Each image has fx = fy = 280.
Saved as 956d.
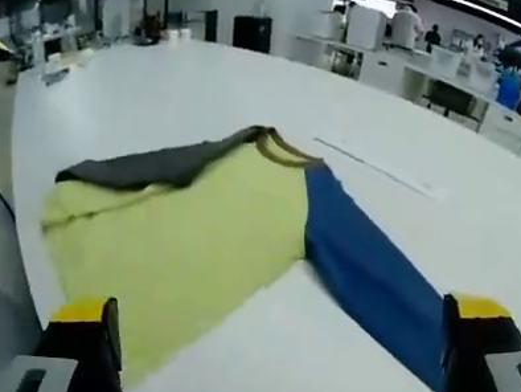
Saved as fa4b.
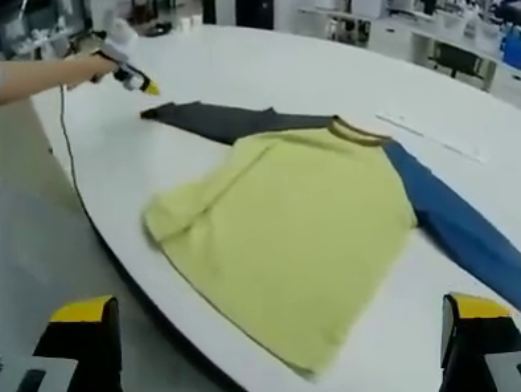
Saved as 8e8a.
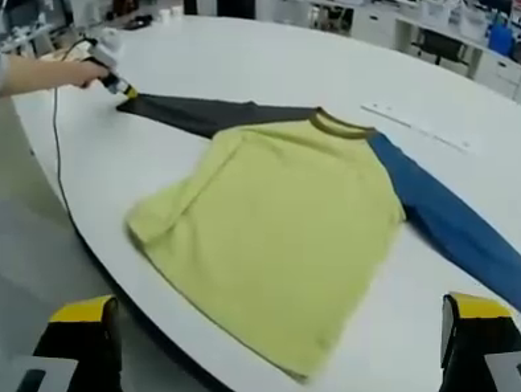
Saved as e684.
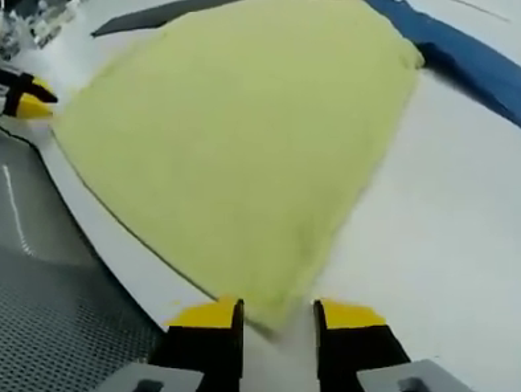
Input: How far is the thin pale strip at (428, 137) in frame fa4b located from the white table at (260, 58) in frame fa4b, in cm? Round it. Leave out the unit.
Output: 64
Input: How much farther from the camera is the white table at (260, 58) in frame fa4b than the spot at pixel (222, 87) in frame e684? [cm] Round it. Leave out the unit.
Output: 67
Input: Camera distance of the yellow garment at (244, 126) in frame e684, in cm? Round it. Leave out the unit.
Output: 20
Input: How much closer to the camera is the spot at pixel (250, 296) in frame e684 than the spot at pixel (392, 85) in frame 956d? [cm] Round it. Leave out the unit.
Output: 195
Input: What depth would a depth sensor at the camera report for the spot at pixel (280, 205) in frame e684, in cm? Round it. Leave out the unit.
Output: 16
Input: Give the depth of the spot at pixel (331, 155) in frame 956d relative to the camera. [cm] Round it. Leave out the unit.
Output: 53
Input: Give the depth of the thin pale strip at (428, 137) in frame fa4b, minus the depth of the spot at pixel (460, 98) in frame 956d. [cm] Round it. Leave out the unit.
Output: -189
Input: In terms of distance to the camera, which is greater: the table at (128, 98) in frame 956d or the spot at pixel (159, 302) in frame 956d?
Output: table at (128, 98) in frame 956d
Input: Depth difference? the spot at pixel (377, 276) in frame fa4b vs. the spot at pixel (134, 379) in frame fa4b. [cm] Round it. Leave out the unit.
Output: 7
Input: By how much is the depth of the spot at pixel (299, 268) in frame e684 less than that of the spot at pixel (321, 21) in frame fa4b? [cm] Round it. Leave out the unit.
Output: 279
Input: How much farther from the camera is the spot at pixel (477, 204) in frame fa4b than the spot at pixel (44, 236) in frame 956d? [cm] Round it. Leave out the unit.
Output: 7
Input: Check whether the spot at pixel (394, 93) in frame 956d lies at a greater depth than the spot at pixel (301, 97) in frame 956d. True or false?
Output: true
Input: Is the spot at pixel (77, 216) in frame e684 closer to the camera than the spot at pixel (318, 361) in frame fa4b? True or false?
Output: true
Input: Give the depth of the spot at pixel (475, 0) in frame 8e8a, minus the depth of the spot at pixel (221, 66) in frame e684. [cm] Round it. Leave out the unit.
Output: 309
